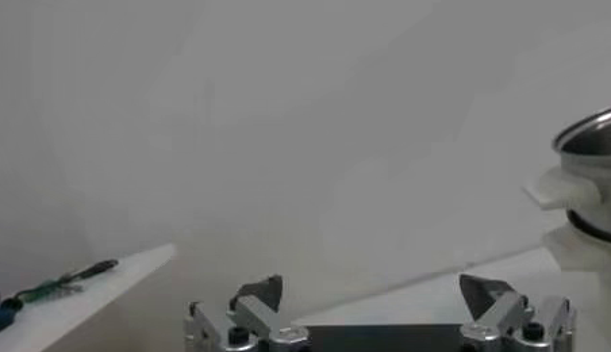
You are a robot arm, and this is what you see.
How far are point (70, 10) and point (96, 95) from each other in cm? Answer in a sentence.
My estimate is 14.6 centimeters.
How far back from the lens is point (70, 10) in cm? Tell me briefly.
78.8 centimeters or so.
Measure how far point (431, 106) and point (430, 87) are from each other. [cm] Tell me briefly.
Straight line: 3.0 centimeters.
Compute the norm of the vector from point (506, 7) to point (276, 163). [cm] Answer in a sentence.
I get 44.0 centimeters.
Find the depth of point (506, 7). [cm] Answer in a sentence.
It's roughly 65.0 centimeters from the lens.
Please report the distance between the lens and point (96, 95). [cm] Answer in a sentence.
The depth is 80.4 centimeters.
